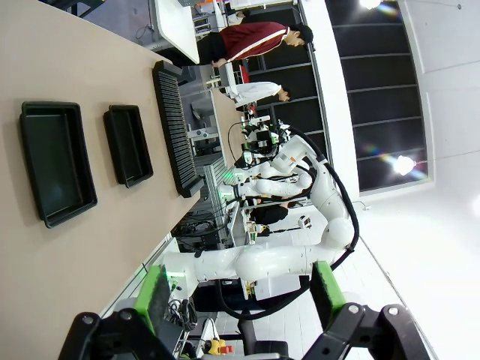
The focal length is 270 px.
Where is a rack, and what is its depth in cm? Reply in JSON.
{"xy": [176, 127], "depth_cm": 94.7}
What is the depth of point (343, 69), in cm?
460.5
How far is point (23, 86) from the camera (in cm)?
33.6
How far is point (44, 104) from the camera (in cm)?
34.4
